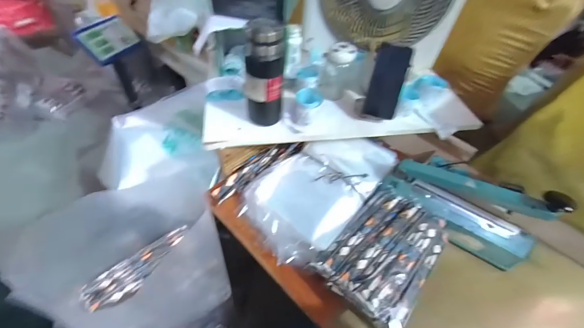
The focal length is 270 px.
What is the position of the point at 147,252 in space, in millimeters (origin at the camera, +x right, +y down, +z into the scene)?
(-321, 197, 593)

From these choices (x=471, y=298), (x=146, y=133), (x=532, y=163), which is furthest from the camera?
(x=146, y=133)

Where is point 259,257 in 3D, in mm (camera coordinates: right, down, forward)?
(-66, 194, 550)

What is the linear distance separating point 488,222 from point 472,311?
1.216ft

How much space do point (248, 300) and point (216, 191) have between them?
1.453 feet

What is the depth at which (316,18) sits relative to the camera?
2.414ft

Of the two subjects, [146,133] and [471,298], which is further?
[146,133]

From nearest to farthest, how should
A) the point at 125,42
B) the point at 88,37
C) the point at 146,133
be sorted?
the point at 146,133 → the point at 88,37 → the point at 125,42

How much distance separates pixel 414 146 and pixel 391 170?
0.421 ft

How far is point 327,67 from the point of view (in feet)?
2.256

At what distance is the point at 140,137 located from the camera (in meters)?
0.849

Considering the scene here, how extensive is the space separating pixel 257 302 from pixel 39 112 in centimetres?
146.6

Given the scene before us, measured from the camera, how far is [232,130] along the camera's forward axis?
600mm

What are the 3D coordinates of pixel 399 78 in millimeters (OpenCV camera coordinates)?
(246, -197, 609)

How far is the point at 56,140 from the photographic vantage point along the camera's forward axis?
1.345 m

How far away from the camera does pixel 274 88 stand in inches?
21.67

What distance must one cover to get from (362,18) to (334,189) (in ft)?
1.543

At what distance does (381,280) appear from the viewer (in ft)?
1.480

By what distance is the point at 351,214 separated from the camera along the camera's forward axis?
0.567 metres

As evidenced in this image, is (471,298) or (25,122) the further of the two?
(25,122)

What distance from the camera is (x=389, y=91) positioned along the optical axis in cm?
62.5

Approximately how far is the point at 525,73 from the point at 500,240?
220.6 cm

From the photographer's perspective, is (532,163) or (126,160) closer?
(532,163)
